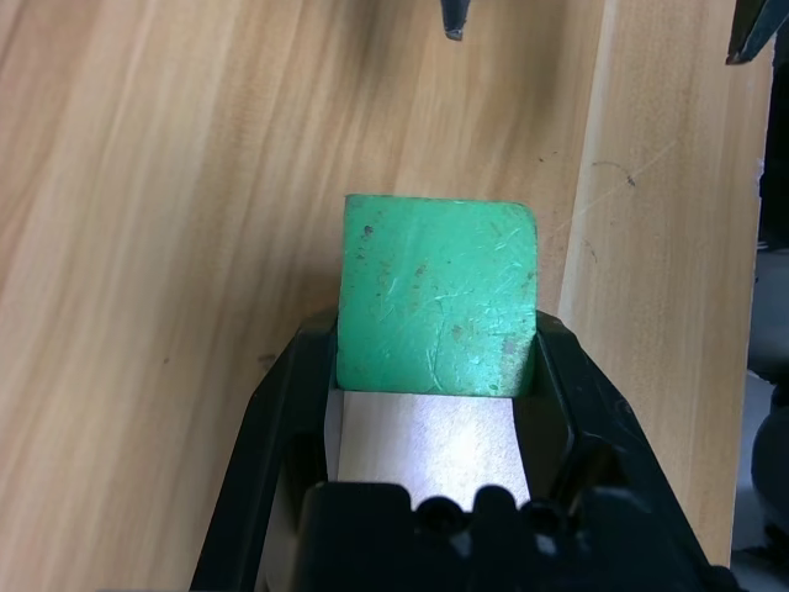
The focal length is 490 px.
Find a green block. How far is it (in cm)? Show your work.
Pixel: (439, 289)
Endpoints: (340, 291), (535, 300)
Span in the image = √((535 - 340)² + (300 - 291)²) = 195 px
Actual span ≈ 3.9 cm
Distance = focal length · actual span / span in the image = 490 · 3.9 / 195 = 9.8 cm
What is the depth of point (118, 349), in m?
0.19
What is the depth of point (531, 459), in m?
0.10
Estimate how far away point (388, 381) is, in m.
0.10
